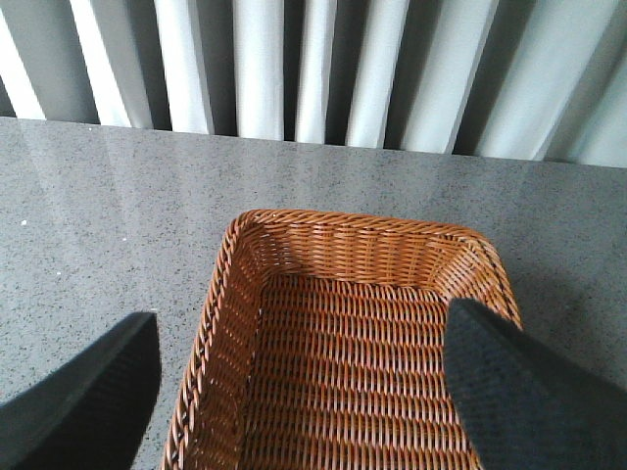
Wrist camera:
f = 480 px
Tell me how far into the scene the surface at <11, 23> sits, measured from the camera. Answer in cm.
55.1 centimeters
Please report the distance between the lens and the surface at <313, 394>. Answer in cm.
37.9 centimeters
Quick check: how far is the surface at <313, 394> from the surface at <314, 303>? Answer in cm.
8.8 centimeters
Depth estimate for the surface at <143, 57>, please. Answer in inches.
23.9 inches
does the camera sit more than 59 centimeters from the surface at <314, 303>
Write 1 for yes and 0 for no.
0
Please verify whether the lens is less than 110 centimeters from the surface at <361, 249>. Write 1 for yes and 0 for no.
1
